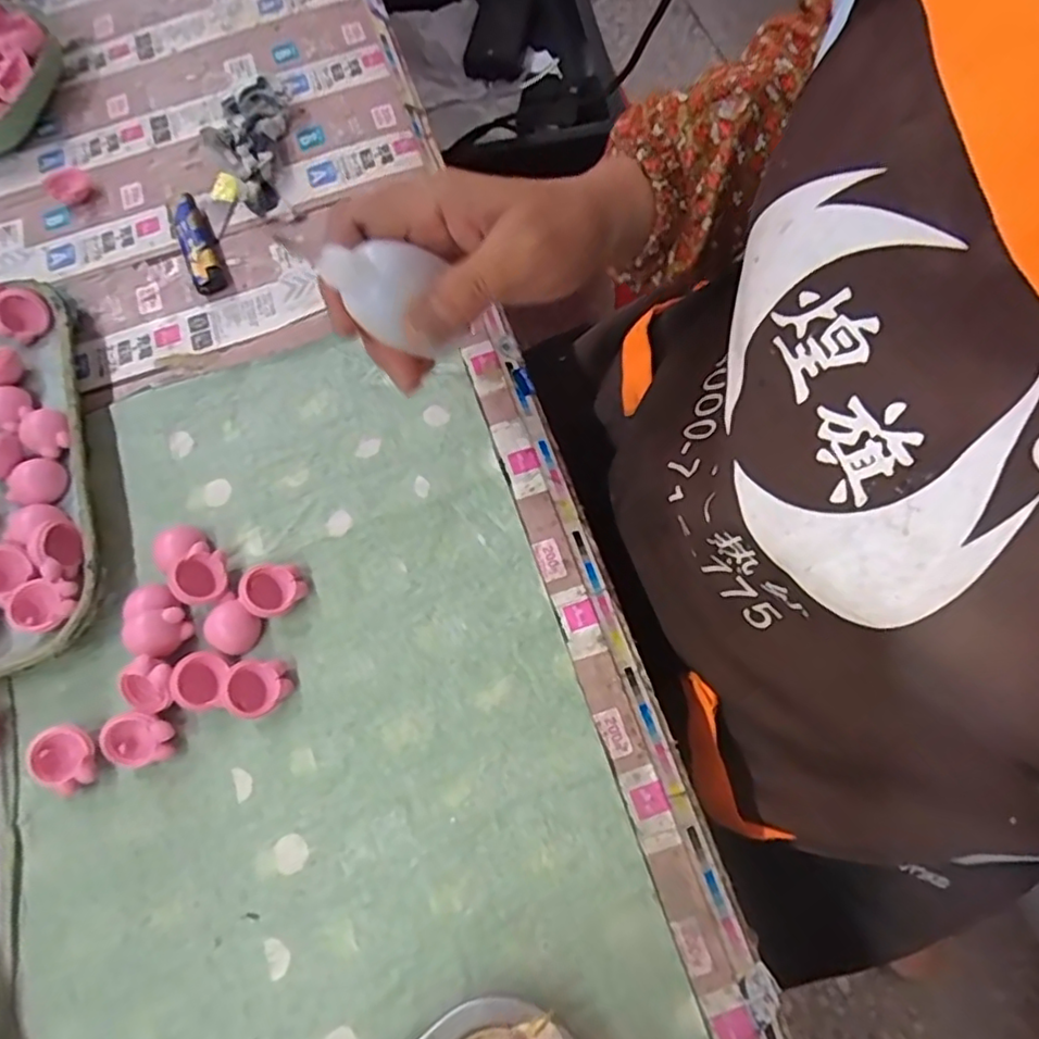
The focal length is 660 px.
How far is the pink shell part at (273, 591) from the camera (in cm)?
35.4
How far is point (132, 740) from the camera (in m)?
0.320
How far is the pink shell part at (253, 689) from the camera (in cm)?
33.6
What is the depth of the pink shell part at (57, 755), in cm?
32.9
